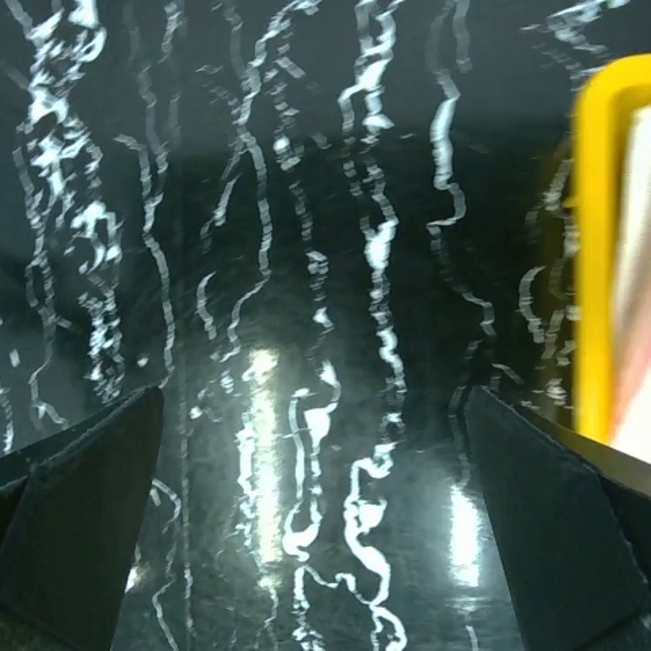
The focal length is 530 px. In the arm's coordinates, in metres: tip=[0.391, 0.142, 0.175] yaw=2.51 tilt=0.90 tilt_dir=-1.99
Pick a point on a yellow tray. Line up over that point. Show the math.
Yellow tray: at (632, 82)
Going straight down, the gripper lands at: (389, 364)
Error right in the image ≈ 0.107 m
Error up in the image ≈ 0.119 m
Image right, in the arm's axes = (cos(yaw), sin(yaw)) = (cos(2.51), sin(2.51)) = (-0.807, 0.590)
Image up, in the arm's axes = (-sin(yaw), cos(yaw)) = (-0.590, -0.807)
Move = error right × image right + error up × image up = 0.107 × (-0.807, 0.590) + 0.119 × (-0.590, -0.807) = (-0.157, -0.033) m
Target = tip + move = (0.391, 0.142) + (-0.157, -0.033) = (0.234, 0.109) m
Length of the move = √((-0.157)² + (-0.033)²) = 0.160 m
Lined up already (within 0.02 m)? 0.160 ≥ 0.02, so no
